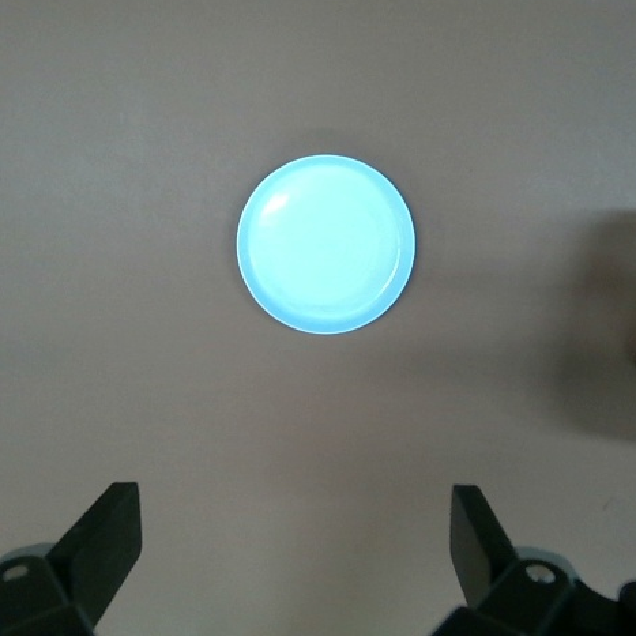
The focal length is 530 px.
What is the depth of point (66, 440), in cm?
61.0
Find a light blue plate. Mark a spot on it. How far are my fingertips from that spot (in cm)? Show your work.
Where the fingertips would meet: at (295, 514), depth ≈ 16.4 cm
Light blue plate: at (326, 237), depth ≈ 56.4 cm
Ahead = object depth − fingertip depth = 56.4 − 16.4 = 40.0 cm
Right of the fingertips ≈ 0.8 cm
Down from the fingertips ≈ -14.5 cm
Distance = √(ahead² + right² + down²) = √(40.0² + 0.8² + (-14.5)²) = 42.6 cm
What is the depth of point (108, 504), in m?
0.135
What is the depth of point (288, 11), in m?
0.528
